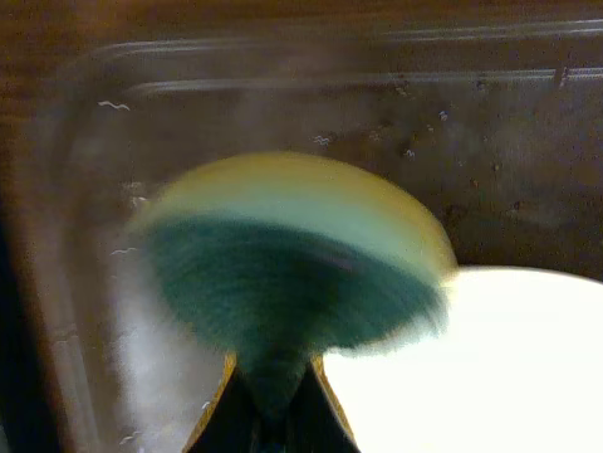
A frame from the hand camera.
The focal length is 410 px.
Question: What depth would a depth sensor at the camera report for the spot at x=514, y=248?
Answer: 14.4 cm

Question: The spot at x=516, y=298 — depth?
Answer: 14.3 cm

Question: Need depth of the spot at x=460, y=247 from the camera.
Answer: 14.5 cm

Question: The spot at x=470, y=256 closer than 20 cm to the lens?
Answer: yes

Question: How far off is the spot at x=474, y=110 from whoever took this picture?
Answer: 13.1 cm

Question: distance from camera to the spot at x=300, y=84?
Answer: 13.1 cm

